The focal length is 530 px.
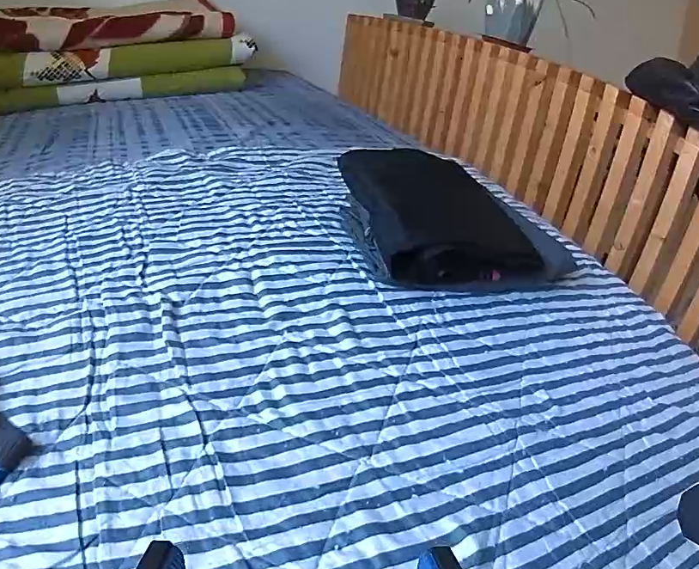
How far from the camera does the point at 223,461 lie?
1.074 ft

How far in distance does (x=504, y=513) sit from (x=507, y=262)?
1.006 feet

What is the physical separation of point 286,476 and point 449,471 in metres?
0.116

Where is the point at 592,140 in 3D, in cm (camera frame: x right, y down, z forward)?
(38.6, -24.8, 76.5)

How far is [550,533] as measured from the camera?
1.037 ft

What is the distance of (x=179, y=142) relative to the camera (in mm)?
987

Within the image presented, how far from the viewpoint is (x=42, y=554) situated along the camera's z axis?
240 millimetres

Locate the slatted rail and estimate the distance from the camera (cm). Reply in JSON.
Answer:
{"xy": [599, 146], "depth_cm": 75.3}

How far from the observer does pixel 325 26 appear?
1.891 metres

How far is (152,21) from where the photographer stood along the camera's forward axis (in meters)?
1.289

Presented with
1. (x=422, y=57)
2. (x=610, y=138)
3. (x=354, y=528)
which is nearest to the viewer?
(x=354, y=528)

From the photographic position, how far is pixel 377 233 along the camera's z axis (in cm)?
53.9

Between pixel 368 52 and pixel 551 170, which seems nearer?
pixel 551 170

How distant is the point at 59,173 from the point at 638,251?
91.1 centimetres

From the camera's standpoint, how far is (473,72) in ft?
3.356

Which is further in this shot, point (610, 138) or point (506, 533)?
point (610, 138)

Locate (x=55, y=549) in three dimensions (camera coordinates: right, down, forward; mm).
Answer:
(-175, 149, 246)

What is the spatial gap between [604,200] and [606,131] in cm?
11.1
